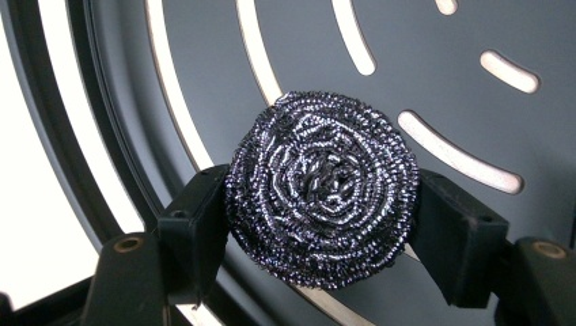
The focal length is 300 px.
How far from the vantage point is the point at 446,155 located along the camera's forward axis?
119mm

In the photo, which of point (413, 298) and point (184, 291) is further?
point (413, 298)

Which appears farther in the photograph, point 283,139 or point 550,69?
point 550,69

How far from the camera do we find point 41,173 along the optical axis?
136 millimetres

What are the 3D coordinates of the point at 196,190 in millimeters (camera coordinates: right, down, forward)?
(-24, 7, 79)

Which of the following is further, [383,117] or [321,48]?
[321,48]

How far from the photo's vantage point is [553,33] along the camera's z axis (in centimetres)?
11.4

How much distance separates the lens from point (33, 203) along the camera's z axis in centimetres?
13.7

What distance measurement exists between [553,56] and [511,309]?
0.351 ft

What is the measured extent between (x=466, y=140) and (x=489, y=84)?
0.94 inches

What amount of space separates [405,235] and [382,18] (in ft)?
0.298

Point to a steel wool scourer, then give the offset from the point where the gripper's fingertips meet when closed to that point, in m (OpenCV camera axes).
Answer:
[321,197], offset (-0.001, 0.000, -0.042)

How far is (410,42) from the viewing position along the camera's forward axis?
119 millimetres

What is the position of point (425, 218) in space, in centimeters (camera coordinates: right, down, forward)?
(3.8, 1.5, 8.0)

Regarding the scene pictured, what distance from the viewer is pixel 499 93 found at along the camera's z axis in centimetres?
11.7

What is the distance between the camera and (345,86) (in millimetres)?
122

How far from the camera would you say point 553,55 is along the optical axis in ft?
0.376

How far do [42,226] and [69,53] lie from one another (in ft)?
0.266
